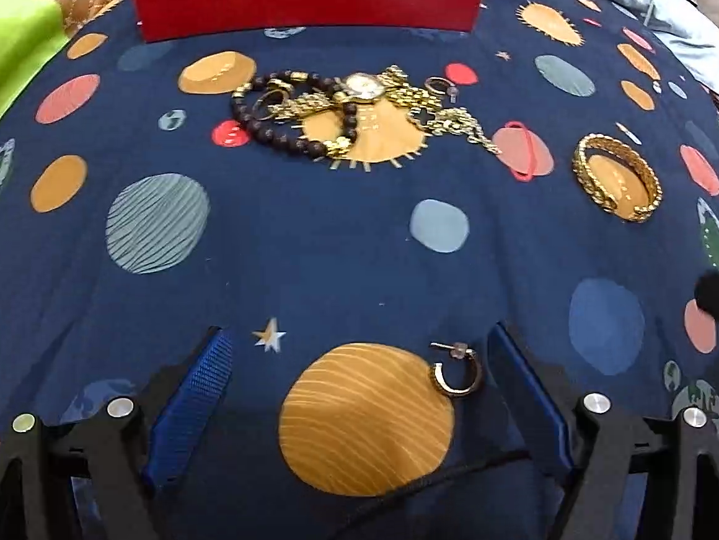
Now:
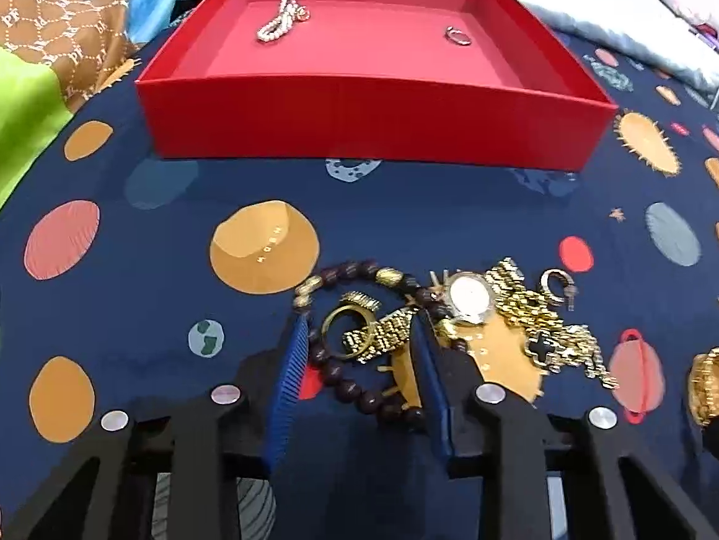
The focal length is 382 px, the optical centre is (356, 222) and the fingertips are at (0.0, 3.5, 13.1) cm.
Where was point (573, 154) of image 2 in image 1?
[460, 15]
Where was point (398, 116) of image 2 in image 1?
out of view
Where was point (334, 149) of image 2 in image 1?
[271, 21]
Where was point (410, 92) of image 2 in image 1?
out of view
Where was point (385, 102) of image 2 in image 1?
out of view
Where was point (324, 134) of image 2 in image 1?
[263, 11]
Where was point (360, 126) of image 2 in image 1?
[289, 2]
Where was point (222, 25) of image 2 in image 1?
out of view
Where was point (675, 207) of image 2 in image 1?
[571, 62]
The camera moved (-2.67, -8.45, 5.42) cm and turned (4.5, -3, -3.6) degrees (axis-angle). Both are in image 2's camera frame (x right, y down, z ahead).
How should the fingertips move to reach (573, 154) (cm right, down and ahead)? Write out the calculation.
In image 1: (460, 15)
Lens distortion: too large to triangulate
Estimated depth: about 18.5 cm
Right of the camera: about 12.1 cm
Down from the camera: about -3.8 cm
From the fingertips = (right, down, depth) - fingertips = (12.1, -3.8, 18.5) - (0.0, 3.5, 13.1) = (12.1, -7.3, 5.4) cm
Would closing now pinch that exact spot? no
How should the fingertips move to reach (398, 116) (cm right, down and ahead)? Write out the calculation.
In image 1: out of view, so can't triangulate
Estimated depth: about 16.7 cm
Right of the camera: about 1.9 cm
Down from the camera: about -4.8 cm
From the fingertips = (right, down, depth) - fingertips = (1.9, -4.8, 16.7) - (0.0, 3.5, 13.1) = (1.9, -8.3, 3.6) cm
Would closing now pinch that exact spot? no
